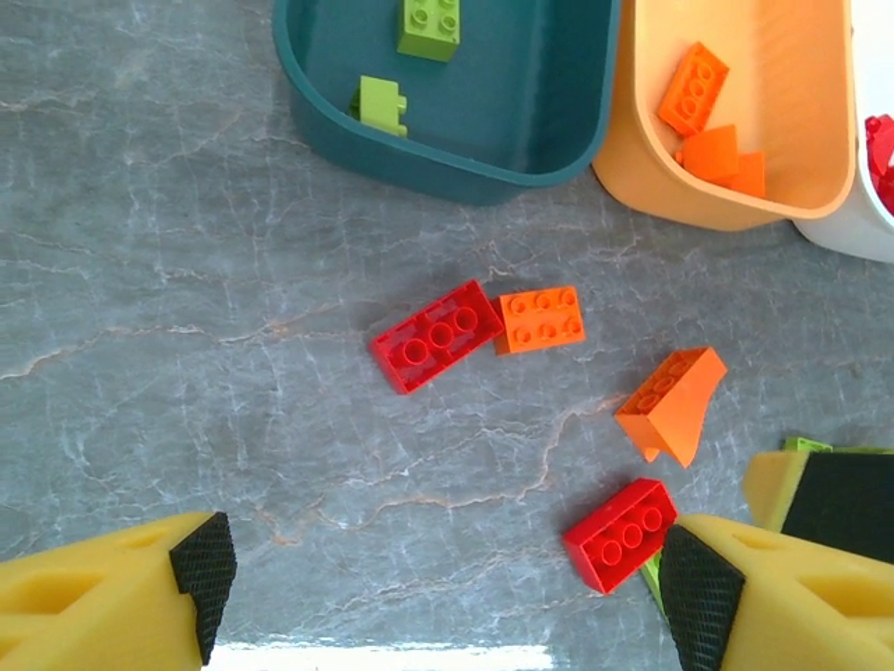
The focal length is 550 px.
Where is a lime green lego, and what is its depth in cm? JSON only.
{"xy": [426, 21], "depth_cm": 29.4}
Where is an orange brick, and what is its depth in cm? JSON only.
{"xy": [541, 320], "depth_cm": 30.1}
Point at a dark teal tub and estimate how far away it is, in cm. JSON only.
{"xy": [504, 119], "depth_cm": 32.8}
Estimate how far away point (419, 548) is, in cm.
28.2
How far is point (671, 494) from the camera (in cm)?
33.8
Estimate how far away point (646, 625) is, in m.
0.320
